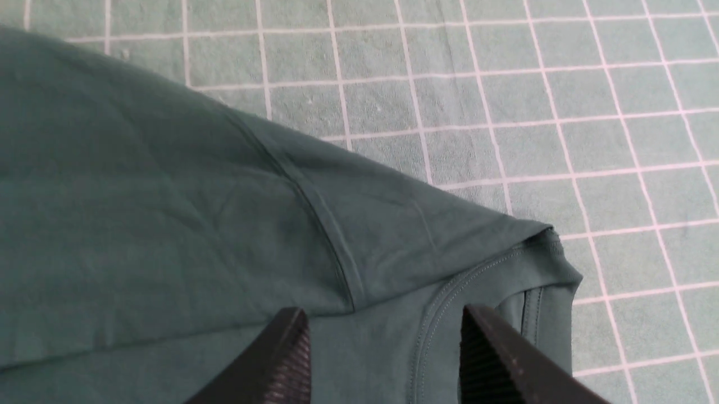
1. Camera distance of the spot at pixel (465, 180)?
12.9 inches, roughly.
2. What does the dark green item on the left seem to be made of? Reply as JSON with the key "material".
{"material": "fabric"}
3. Looking at this photo, what's the depth of the spot at pixel (551, 299)?
Approximately 12.2 inches.
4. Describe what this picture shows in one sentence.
A folded dark green garment lies on a grey-green surface marked with a grid of pale pink lines, with two black gripper fingers at the bottom edge.
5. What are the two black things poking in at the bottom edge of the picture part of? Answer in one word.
Gripper
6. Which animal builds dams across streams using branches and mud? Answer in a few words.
The beaver
7. At what distance from the camera does the point at (443, 314) appear?
11.7 inches from the camera.
